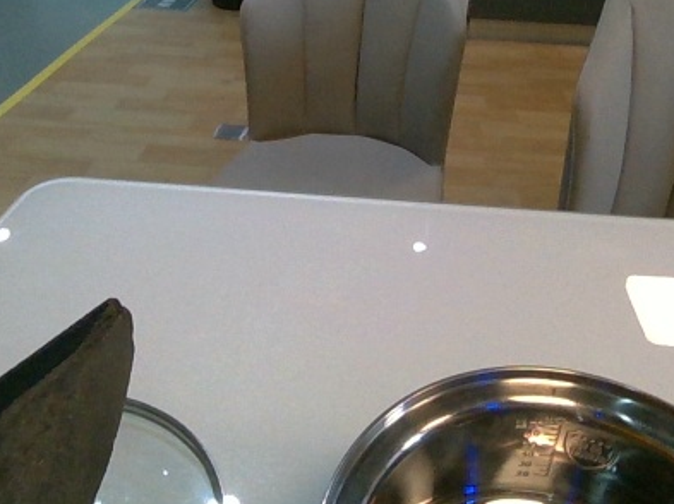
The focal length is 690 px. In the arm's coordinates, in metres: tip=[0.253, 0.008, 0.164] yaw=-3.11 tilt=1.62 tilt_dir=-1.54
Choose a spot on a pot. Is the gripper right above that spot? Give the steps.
Pot: pixel (568, 477)
Going straight down, the gripper lands: below the image
Offset right in the image ≈ 0.122 m
Offset up in the image ≈ 0.185 m
Image right, in the arm's axes = (cos(yaw), sin(yaw)) = (cos(-3.11), sin(-3.11)) = (-1.000, -0.032)
Image up, in the arm's axes = (-sin(yaw), cos(yaw)) = (0.032, -1.000)
Move = offset right * image right + offset up * image up = 0.122 * (-1.000, -0.032) + 0.185 * (0.032, -1.000) = (-0.116, -0.189) m
New position = tip + move = (0.253, 0.008) + (-0.116, -0.189) = (0.137, -0.181) m
Length of the move = sqrt((-0.116)^2 + (-0.189)^2) = 0.222 m
Lined up (within 0.02 m)? 0.222 >= 0.02, so no
